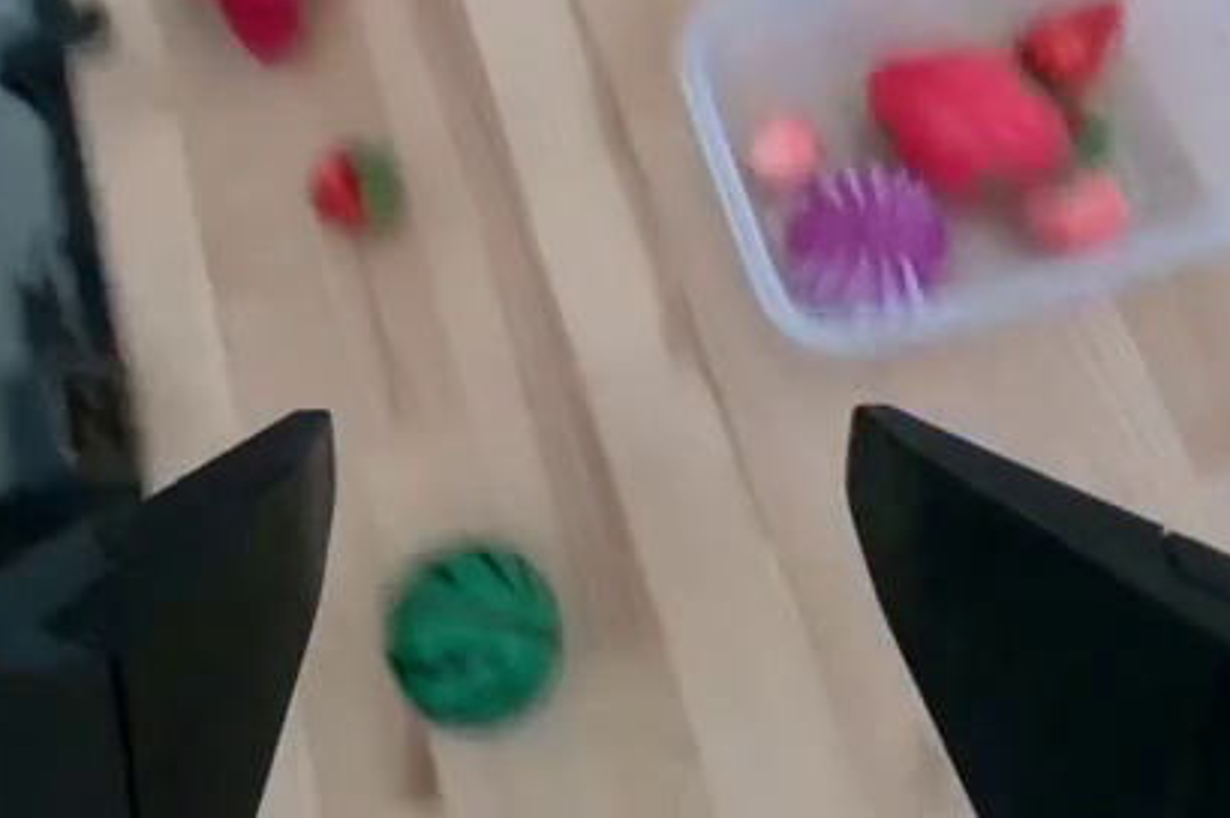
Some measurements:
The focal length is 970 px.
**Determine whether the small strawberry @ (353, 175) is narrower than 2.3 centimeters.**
no

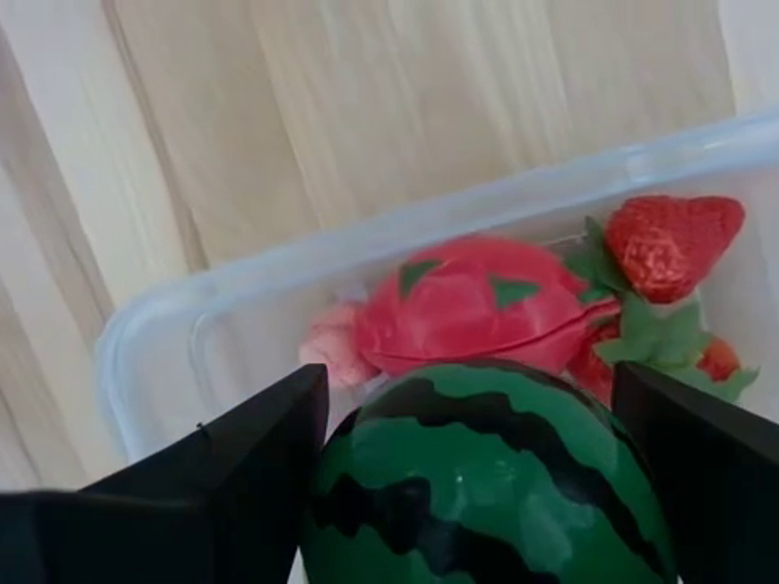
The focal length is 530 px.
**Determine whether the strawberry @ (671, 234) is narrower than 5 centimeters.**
yes

